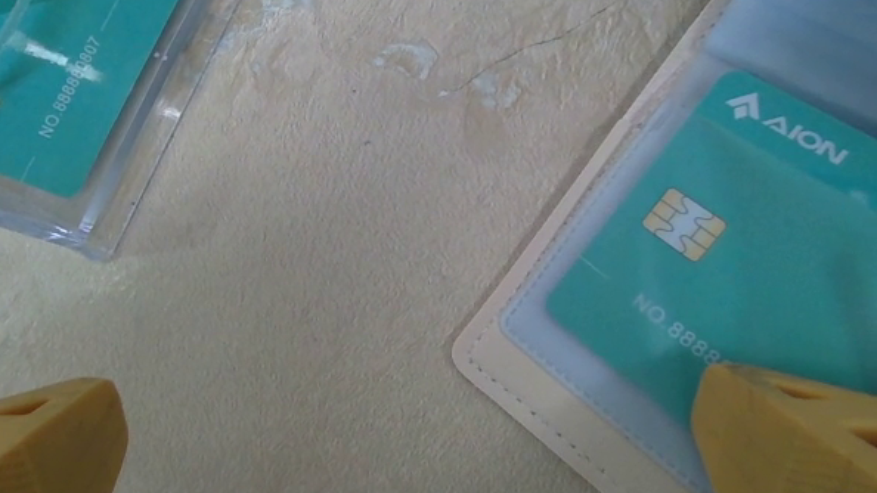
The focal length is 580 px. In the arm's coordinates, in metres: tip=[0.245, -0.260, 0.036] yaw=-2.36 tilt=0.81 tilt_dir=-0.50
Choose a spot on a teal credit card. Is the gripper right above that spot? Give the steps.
Teal credit card: at (737, 256)
Where the gripper would land: (434, 392)
Gap right in the image ≈ 0.056 m
Gap up in the image ≈ 0.024 m
Image right, in the arm's axes = (cos(yaw), sin(yaw)) = (cos(-2.36), sin(-2.36)) = (-0.710, -0.704)
Image up, in the arm's axes = (-sin(yaw), cos(yaw)) = (0.704, -0.710)
Move = gap right × image right + gap up × image up = 0.056 × (-0.710, -0.704) + 0.024 × (0.704, -0.710) = (-0.023, -0.056) m
Goal = tip + move = (0.245, -0.260) + (-0.023, -0.056) = (0.222, -0.316) m
Length of the move = √((-0.023)² + (-0.056)²) = 0.061 m
Lined up (within 0.02 m)? 0.061 ≥ 0.02, so no
